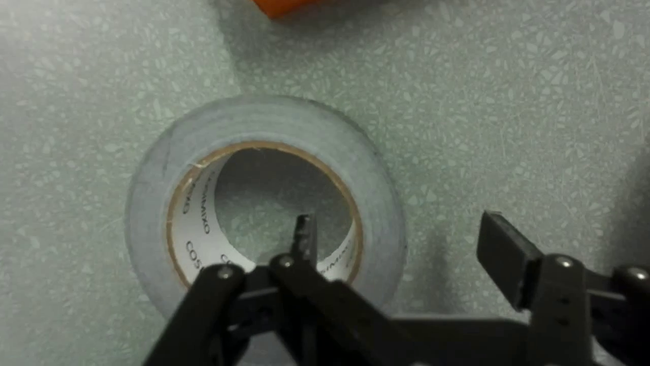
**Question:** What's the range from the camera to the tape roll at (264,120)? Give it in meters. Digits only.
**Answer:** 0.142

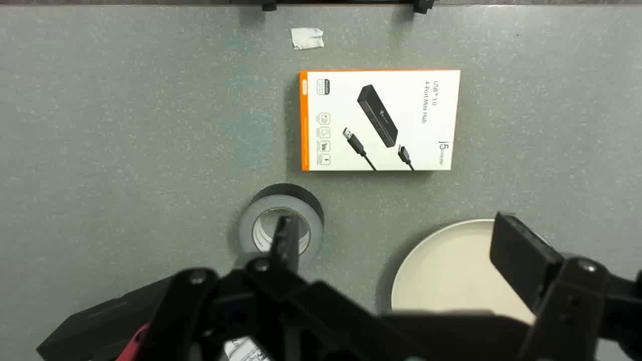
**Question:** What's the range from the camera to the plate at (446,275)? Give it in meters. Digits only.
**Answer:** 0.569

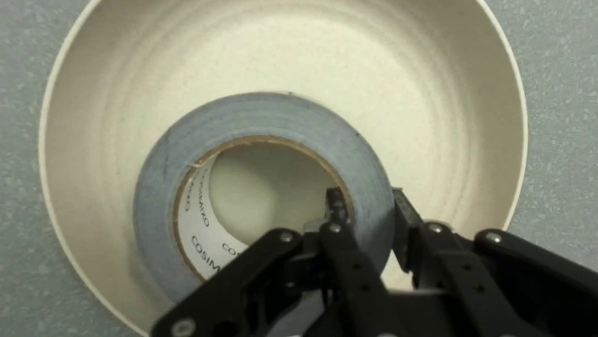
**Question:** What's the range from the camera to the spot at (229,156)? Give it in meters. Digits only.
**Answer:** 0.200

